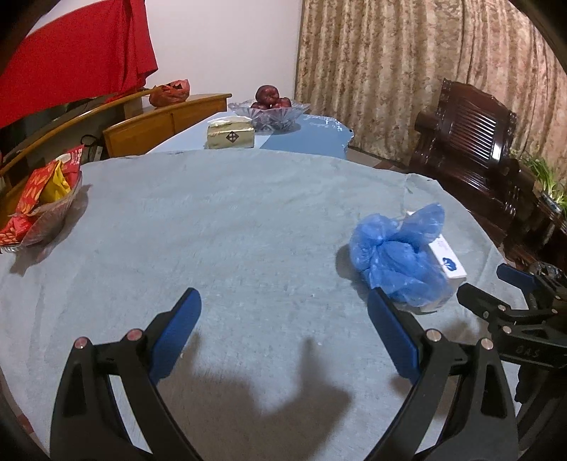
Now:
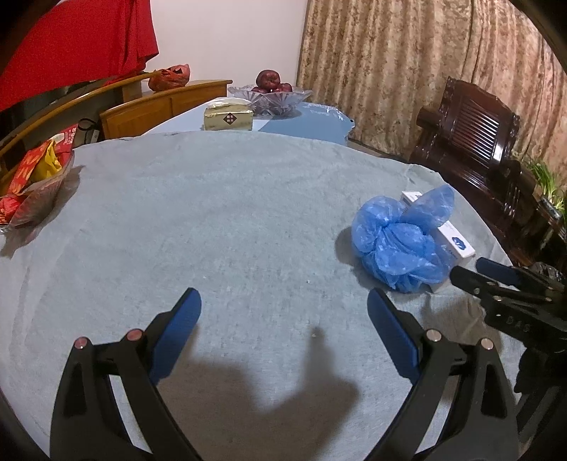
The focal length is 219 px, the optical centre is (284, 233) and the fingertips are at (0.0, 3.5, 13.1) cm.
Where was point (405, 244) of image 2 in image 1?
[398, 262]
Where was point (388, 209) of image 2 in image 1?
[381, 227]
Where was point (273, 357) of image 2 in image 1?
[283, 364]
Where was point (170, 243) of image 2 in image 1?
[183, 263]
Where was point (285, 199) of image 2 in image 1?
[288, 217]
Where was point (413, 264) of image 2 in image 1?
[405, 282]
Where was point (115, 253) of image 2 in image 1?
[129, 272]
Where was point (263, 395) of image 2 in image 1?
[275, 397]
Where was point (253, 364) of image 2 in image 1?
[265, 370]
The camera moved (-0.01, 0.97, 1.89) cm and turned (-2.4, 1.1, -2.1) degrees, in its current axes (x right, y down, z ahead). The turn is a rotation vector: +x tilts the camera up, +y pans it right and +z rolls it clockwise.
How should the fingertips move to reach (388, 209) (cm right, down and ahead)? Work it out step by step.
Same point in image 1: (381, 227)
Lens distortion: too large to triangulate
Depth: about 18.5 cm
Right of the camera: about 9.6 cm
Down from the camera: about -2.2 cm
Offset = (right, down, depth) - fingertips = (9.6, -2.2, 18.5) - (0.0, 3.5, 13.1) = (9.6, -5.7, 5.4) cm
Between the fingers? no
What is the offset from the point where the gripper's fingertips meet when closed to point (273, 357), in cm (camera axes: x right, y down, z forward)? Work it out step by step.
Same point in image 1: (283, 364)
Lens distortion: too large to triangulate
Depth: about 14.1 cm
Right of the camera: about -0.8 cm
Down from the camera: about 9.1 cm
Offset = (right, down, depth) - fingertips = (-0.8, 9.1, 14.1) - (0.0, 3.5, 13.1) = (-0.8, 5.6, 1.0) cm
Between the fingers? no
